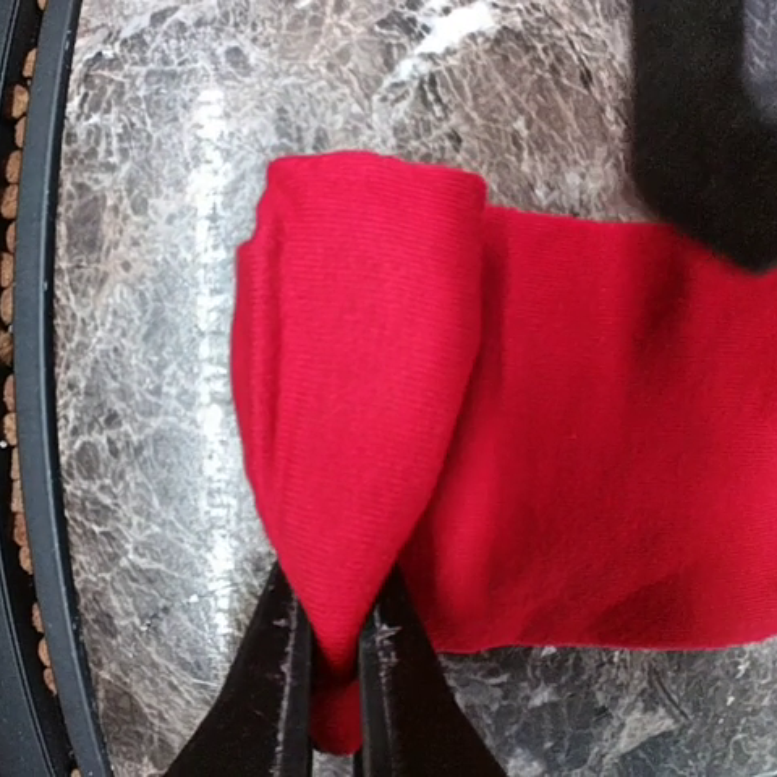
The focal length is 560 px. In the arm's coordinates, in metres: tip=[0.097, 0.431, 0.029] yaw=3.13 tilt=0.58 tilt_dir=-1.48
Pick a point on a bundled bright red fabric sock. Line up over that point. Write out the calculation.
Bundled bright red fabric sock: at (593, 428)
Spot straight below the gripper: (337, 587)
Error right in the image ≈ 0.044 m
Error up in the image ≈ 0.024 m
Image right, in the arm's axes = (cos(yaw), sin(yaw)) = (cos(3.13), sin(3.13)) = (-1.000, 0.012)
Image up, in the arm's axes = (-sin(yaw), cos(yaw)) = (-0.012, -1.000)
Move = error right × image right + error up × image up = 0.044 × (-1.000, 0.012) + 0.024 × (-0.012, -1.000) = (-0.044, -0.023) m
Goal = tip + move = (0.097, 0.431) + (-0.044, -0.023) = (0.053, 0.408) m
Length of the move = √((-0.044)² + (-0.023)²) = 0.050 m
Already lined up (within 0.02 m)? 0.050 ≥ 0.02, so no
